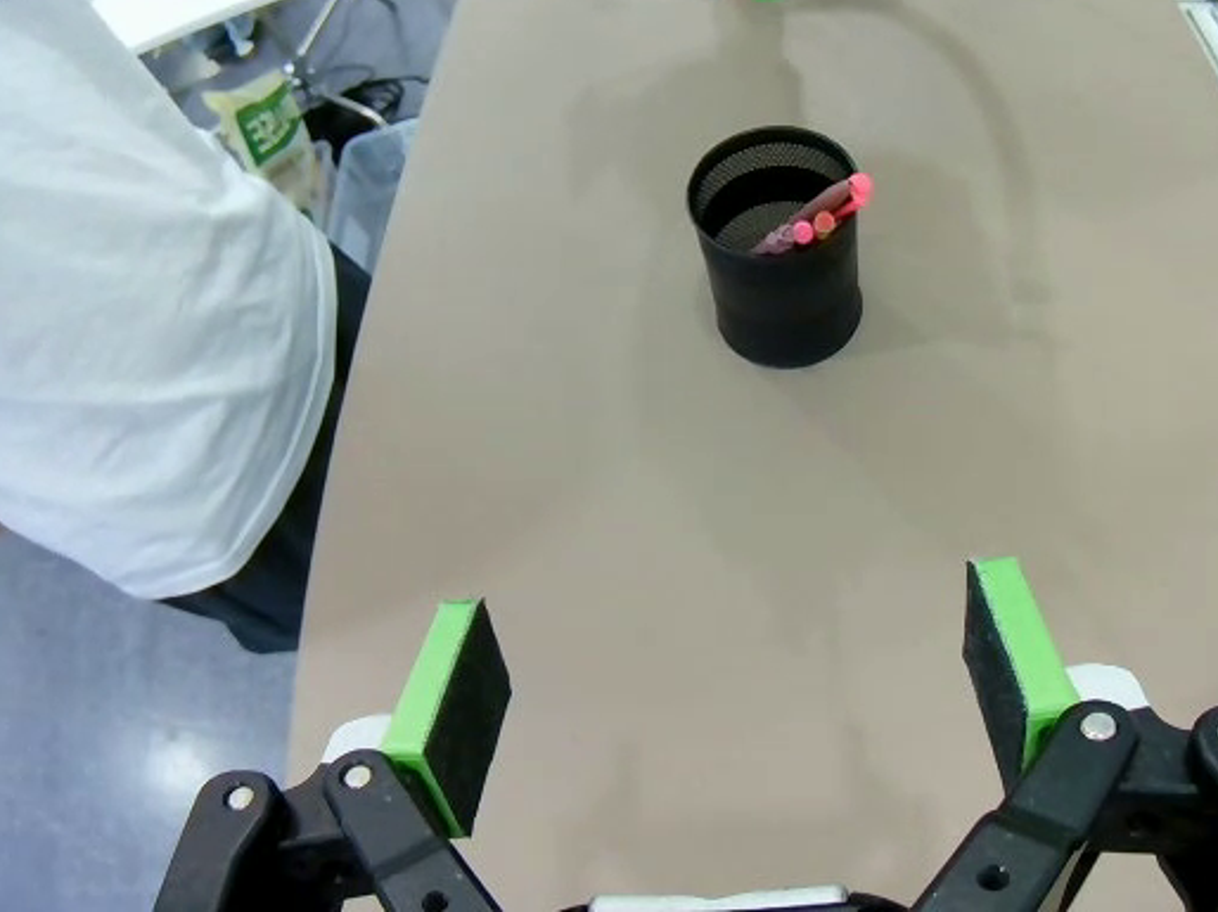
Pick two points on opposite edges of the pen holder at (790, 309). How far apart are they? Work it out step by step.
Physical size ≈ 12.4 cm
Opposite edges: (768, 129), (781, 366)
Size in pixels = √((781 - 768)² + (366 - 129)²) = 237 px
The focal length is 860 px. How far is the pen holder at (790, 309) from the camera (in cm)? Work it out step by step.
Depth = focal length · physical size / size in pixels = 860 · 12.4 / 237 = 45.0 cm
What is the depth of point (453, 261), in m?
0.540
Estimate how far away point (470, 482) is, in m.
0.457
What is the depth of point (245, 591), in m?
0.631
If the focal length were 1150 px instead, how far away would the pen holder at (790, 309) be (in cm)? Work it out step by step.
Depth = focal length · physical size / size in pixels = 1150 · 12.4 / 237 = 60.2 cm
